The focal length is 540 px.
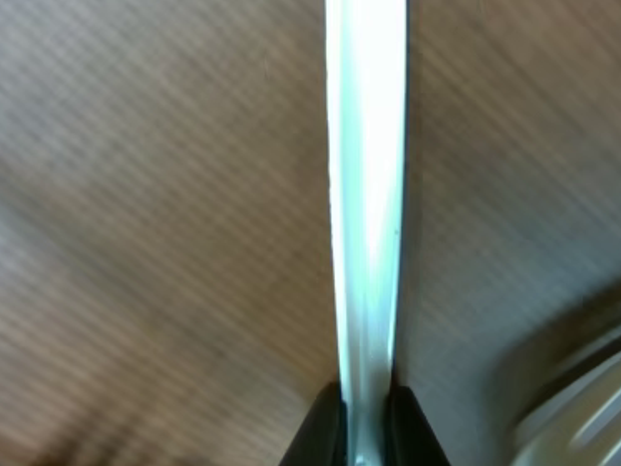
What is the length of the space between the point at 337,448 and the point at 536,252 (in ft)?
0.153

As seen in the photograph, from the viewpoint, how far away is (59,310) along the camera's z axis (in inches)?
3.71

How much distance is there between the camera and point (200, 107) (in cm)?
8.1

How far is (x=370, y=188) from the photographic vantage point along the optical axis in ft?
0.267

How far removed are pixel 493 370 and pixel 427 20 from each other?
63mm

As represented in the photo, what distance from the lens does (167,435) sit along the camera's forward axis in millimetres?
104

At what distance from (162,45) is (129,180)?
2.1 cm

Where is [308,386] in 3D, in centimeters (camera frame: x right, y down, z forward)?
(0.0, 2.8, 10.0)

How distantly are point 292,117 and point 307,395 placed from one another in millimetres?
51

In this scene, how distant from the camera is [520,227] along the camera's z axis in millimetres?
87

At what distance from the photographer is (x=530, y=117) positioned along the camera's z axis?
0.080 meters

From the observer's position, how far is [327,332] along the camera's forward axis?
95mm

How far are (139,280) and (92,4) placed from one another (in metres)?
0.042

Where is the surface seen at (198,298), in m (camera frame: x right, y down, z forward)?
(-0.018, 0.011, 0.093)

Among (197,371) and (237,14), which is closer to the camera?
(237,14)

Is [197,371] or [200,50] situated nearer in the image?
[200,50]

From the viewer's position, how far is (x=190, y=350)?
9.7 centimetres

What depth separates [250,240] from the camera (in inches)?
3.50

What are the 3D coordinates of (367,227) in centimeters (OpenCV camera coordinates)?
(0.9, -0.1, 8.4)
